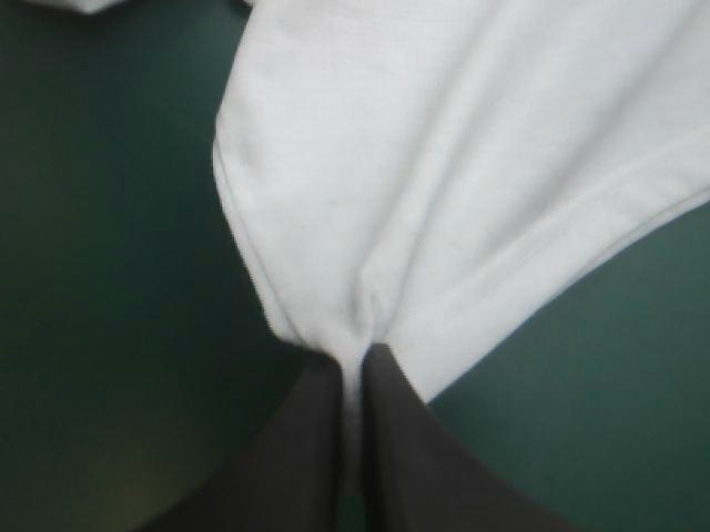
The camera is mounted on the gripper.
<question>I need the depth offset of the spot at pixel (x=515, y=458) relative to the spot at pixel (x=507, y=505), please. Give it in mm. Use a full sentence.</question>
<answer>Subtracting the depth of the spot at pixel (x=507, y=505) from that of the spot at pixel (x=515, y=458) gives 136 millimetres.</answer>
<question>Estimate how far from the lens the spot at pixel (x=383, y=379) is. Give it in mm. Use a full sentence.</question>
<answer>In this image, the depth of the spot at pixel (x=383, y=379) is roughly 97 millimetres.</answer>
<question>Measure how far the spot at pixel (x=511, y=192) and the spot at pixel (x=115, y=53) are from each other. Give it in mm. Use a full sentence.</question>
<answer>The Euclidean distance from the spot at pixel (x=511, y=192) to the spot at pixel (x=115, y=53) measures 161 millimetres.</answer>
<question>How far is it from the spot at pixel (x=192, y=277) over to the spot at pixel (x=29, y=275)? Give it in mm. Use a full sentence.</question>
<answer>The vector from the spot at pixel (x=192, y=277) to the spot at pixel (x=29, y=275) has a length of 61 millimetres.</answer>
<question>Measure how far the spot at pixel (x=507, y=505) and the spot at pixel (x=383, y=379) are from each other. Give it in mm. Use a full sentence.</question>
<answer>The spot at pixel (x=507, y=505) and the spot at pixel (x=383, y=379) are 37 millimetres apart.</answer>
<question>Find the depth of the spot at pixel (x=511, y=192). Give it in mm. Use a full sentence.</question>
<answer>From the viewpoint of this photo, the spot at pixel (x=511, y=192) is 182 millimetres away.</answer>
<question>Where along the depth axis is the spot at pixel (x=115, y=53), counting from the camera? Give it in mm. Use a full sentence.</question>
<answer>In this image, the depth of the spot at pixel (x=115, y=53) is roughly 219 millimetres.</answer>
